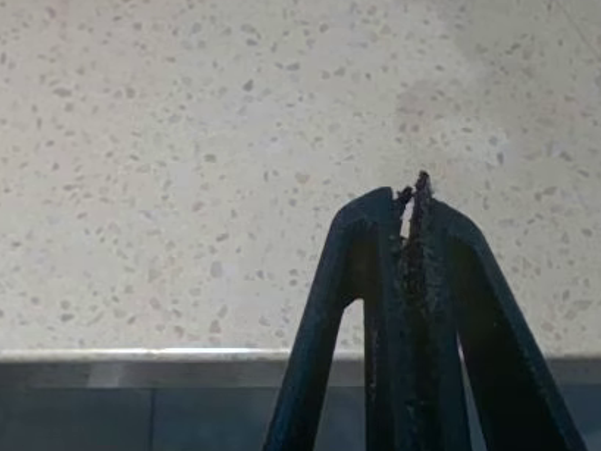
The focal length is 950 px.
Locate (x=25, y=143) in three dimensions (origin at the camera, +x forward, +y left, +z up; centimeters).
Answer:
(31.3, 8.9, 2.6)

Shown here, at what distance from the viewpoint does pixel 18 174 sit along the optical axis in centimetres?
30.9

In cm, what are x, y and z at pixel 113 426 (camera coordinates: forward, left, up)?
(113.0, 22.3, -24.1)

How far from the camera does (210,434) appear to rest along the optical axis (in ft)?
3.679

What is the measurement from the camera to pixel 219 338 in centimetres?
28.6

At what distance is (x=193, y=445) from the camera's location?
1.117 metres

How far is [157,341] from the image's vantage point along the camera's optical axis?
11.26 inches

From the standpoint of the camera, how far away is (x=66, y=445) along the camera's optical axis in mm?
1123

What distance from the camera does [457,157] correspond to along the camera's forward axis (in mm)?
311

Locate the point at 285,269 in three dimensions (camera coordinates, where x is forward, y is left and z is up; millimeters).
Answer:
(295, 5, -14)

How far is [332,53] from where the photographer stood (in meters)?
0.327

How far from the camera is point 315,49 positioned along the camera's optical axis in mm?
328
